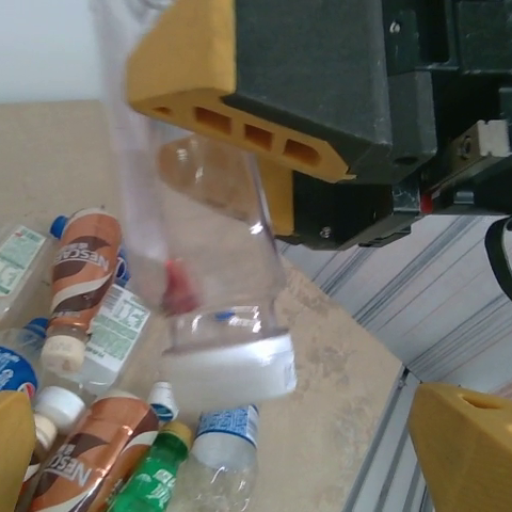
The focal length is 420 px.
How close are the fingertips to the white cap near (x=59, y=404), distance-wise? 10.7 in
closest to fingertips? the blue cap near (x=37, y=325) / the green bottle near (x=148, y=490) the green bottle
How deep is the blue-capped bottle near (x=3, y=365) relative to the fingertips, in the gripper's pointing direction? 6.4 in
Tell me which way, left or right, the TCP should go for the blue-capped bottle near (x=3, y=365). left
